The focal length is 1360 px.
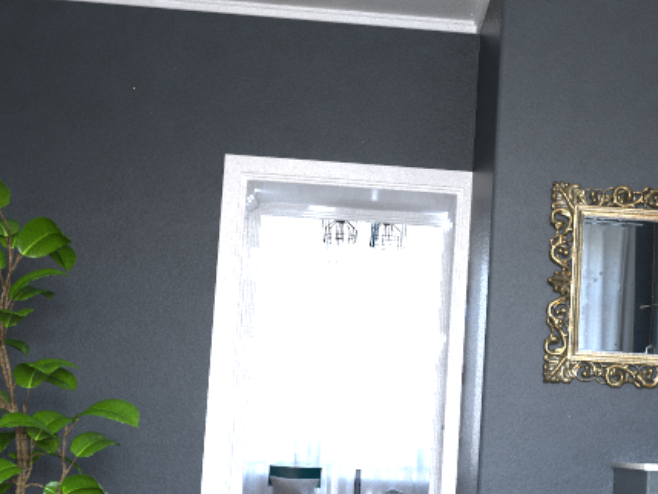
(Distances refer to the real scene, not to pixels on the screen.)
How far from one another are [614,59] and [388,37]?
1.48 meters

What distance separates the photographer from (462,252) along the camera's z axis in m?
6.27

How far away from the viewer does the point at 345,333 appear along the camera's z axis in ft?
35.4

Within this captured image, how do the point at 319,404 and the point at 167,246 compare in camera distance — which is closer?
the point at 167,246

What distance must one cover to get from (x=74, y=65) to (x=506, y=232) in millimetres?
2369

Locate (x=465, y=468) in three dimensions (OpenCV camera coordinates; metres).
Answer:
(0.57, 0.93, 5.64)

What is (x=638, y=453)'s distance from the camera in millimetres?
5041

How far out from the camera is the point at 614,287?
5114 mm

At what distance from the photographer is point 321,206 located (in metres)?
7.27

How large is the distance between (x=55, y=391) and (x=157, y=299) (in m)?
0.60

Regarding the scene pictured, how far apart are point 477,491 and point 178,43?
2651 millimetres

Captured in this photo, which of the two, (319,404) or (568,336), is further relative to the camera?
(319,404)

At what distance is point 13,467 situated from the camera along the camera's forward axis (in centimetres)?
501

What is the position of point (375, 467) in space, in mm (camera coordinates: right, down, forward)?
(359, 1724, 10628)

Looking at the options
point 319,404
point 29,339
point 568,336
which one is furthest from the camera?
point 319,404

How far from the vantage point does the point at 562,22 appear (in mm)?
5289

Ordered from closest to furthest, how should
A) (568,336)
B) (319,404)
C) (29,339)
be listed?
(568,336)
(29,339)
(319,404)

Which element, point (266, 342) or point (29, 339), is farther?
point (266, 342)

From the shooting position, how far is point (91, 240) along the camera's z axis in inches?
250

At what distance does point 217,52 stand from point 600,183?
2.11 m

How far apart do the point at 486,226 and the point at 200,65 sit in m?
1.80

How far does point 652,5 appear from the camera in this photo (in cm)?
529

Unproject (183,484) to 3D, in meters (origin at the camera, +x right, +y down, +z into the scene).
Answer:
(-0.65, 1.07, 6.19)
